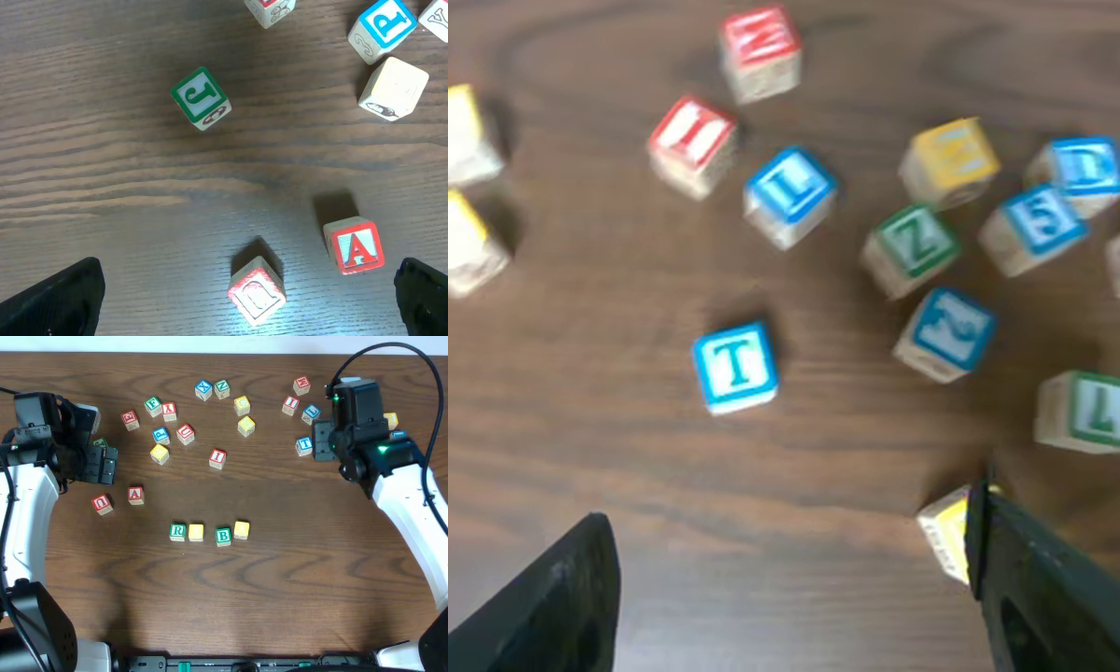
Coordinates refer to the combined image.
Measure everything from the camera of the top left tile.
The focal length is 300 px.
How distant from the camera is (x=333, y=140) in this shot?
0.741ft

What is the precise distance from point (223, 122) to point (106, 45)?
0.375 feet

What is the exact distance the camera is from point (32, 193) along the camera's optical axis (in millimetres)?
253

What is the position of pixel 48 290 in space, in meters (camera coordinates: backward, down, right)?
(-0.076, 0.030, -0.042)

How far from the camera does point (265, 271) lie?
0.202m

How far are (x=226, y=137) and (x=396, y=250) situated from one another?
15.5cm

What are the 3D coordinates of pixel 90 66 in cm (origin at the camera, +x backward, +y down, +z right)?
(-25.1, -8.2, -10.7)

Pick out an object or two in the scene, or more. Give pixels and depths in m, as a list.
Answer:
- cube [354,247]: 0.193 m

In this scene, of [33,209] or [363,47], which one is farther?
[33,209]

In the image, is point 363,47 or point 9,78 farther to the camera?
point 9,78

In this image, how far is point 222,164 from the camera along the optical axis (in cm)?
23.5

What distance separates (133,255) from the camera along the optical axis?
24.2 cm

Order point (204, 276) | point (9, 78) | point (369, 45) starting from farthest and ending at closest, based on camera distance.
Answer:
point (9, 78) → point (204, 276) → point (369, 45)

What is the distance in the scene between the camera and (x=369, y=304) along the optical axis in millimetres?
219

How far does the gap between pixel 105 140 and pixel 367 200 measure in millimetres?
209

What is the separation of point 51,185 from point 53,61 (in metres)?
0.101

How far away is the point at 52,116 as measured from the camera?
254 mm

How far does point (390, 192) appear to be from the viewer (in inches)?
8.64
